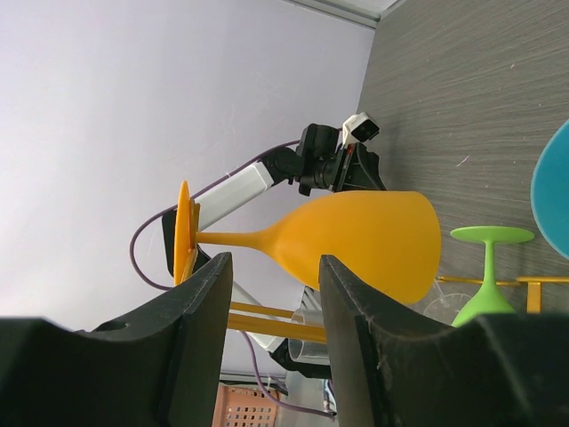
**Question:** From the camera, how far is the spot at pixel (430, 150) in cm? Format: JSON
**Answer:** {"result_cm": 54.7}

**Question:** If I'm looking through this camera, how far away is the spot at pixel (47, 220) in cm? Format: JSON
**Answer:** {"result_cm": 82.8}

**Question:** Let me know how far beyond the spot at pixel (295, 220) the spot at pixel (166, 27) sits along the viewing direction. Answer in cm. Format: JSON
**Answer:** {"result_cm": 56.8}

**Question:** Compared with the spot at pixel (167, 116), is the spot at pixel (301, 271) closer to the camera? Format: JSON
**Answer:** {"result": true}

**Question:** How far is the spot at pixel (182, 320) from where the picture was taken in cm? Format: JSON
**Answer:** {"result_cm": 7.7}

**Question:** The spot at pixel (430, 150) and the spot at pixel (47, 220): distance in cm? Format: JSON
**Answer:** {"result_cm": 84.9}

